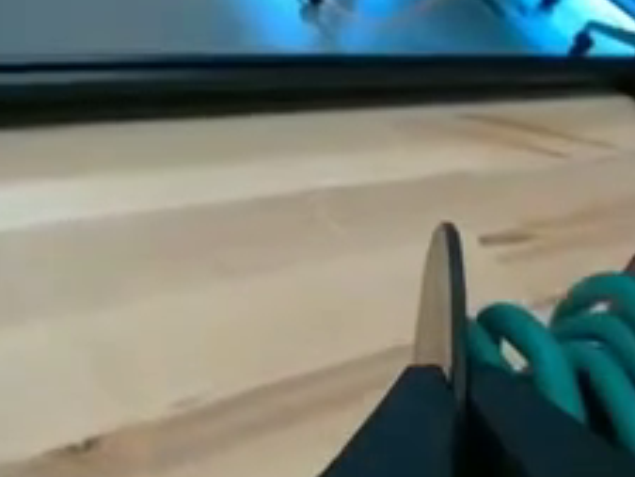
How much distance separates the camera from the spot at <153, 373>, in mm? 293 mm.
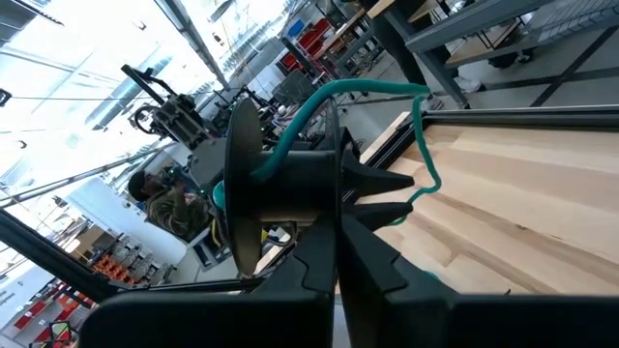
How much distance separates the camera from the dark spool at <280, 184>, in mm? 114 mm.
